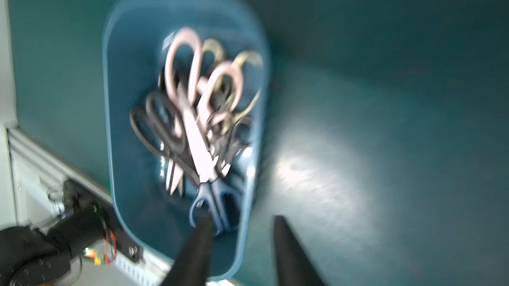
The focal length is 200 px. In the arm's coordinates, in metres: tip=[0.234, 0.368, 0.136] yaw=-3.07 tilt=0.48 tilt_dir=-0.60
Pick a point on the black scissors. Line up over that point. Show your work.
Black scissors: at (173, 149)
Going straight down, the gripper lands at: (232, 232)
Gap right in the picture ≈ -0.108 m
Gap up in the picture ≈ -0.001 m
Picture right, in the arm's axes = (cos(yaw), sin(yaw)) = (cos(-3.07), sin(-3.07)) = (-0.997, -0.072)
Picture up, in the arm's axes = (-sin(yaw), cos(yaw)) = (0.072, -0.997)
Move = gap right × picture right + gap up × picture up = -0.108 × (-0.997, -0.072) + (-0.001) × (0.072, -0.997) = (0.108, 0.009) m
New position = tip + move = (0.234, 0.368) + (0.108, 0.009) = (0.342, 0.377) m
Length of the move = √(0.108² + 0.009²) = 0.108 m
Lined up before moving (within 0.02 m)? 0.108 ≥ 0.02, so no
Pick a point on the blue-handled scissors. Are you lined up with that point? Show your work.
Blue-handled scissors: at (214, 189)
Going straight down, the gripper lands at: (232, 232)
Gap right in the picture ≈ -0.067 m
Gap up in the picture ≈ -0.044 m, ignoring height (the point only appears above the landing spot because of the viewpoint)
Picture right, in the arm's axes = (cos(yaw), sin(yaw)) = (cos(-3.07), sin(-3.07)) = (-0.997, -0.072)
Picture up, in the arm's axes = (-sin(yaw), cos(yaw)) = (0.072, -0.997)
Move = gap right × picture right + gap up × picture up = -0.067 × (-0.997, -0.072) + (-0.044) × (0.072, -0.997) = (0.064, 0.049) m
New position = tip + move = (0.234, 0.368) + (0.064, 0.049) = (0.298, 0.417) m
Length of the move = √(0.064² + 0.049²) = 0.081 m
Lined up (within 0.02 m)? 0.081 ≥ 0.02, so no
